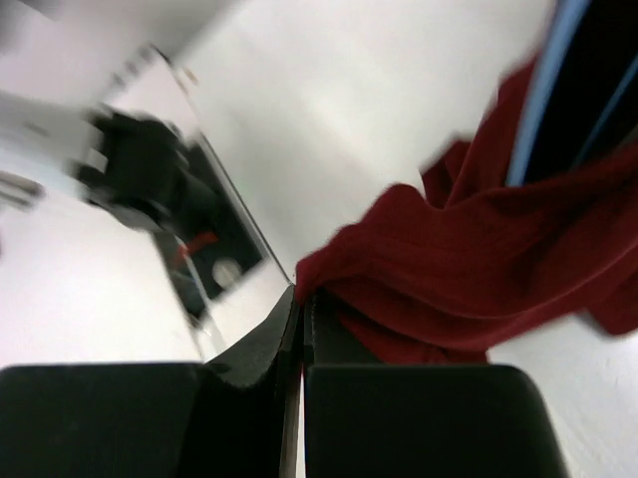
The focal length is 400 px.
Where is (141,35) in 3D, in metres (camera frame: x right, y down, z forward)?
(-0.266, -0.306, 0.575)

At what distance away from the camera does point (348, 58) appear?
1.367 ft

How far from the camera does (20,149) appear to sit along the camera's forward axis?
27.6 cm

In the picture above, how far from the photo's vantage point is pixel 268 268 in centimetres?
38.2

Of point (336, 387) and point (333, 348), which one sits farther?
point (333, 348)

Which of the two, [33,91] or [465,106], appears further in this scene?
[33,91]

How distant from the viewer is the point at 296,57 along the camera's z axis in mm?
450

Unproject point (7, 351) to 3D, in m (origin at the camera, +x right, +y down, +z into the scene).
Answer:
(-0.425, 0.148, 0.527)

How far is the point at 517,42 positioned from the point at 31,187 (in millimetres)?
698

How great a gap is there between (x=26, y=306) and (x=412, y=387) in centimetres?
65.8

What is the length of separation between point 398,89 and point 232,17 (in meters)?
0.287

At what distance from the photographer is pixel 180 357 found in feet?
1.319

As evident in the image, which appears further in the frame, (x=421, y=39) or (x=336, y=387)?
(x=421, y=39)

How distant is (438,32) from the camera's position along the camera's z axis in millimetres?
377

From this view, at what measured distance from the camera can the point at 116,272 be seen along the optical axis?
47.9 centimetres

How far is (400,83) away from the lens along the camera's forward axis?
0.380m

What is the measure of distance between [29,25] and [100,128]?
1.110ft
